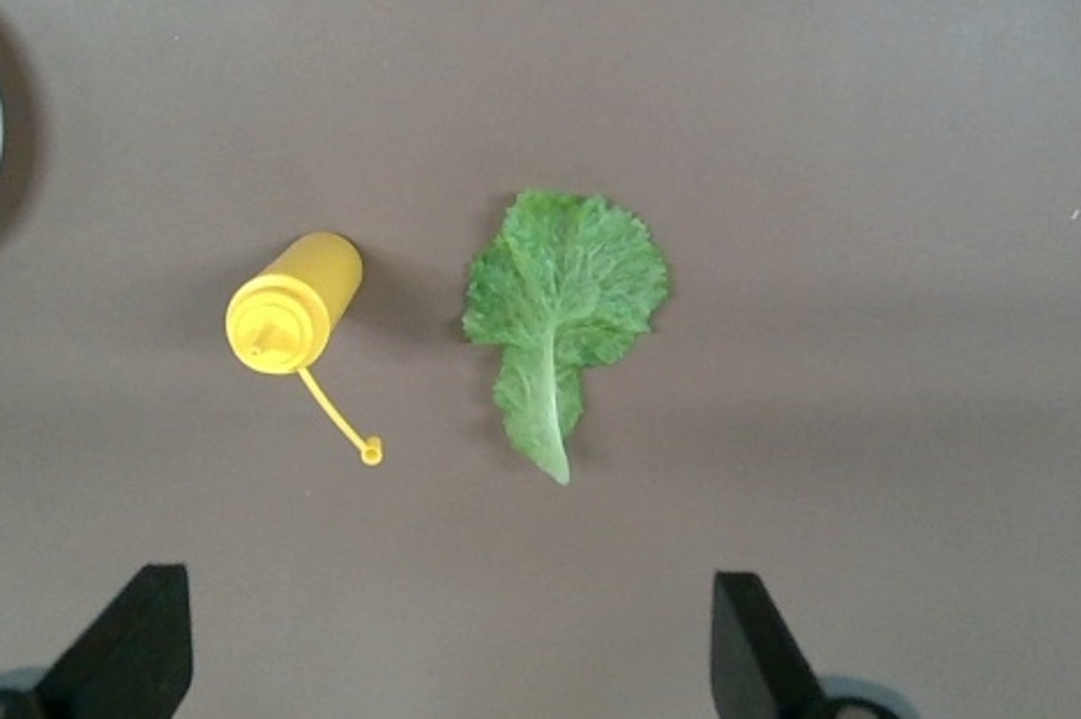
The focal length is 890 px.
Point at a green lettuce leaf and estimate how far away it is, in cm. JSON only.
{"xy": [570, 279], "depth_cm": 53.2}
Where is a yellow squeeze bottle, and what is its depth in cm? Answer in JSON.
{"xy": [284, 314], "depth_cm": 39.9}
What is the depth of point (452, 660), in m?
0.601
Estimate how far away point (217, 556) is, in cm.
58.3
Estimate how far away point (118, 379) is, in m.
0.558
